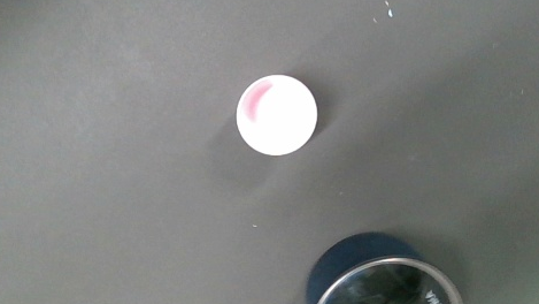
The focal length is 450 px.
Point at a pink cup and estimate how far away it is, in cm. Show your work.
Position in the image: (276, 114)
Opposite edges: (247, 144), (305, 86)
Size in the image = √((305 - 247)² + (144 - 86)²) = 82 px
Real size ≈ 7.8 cm
Distance = focal length × real size / size in the image = 450 × 7.8 / 82 = 42.8 cm
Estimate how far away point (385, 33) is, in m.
0.490
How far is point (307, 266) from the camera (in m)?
0.552
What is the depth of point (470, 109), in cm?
51.6
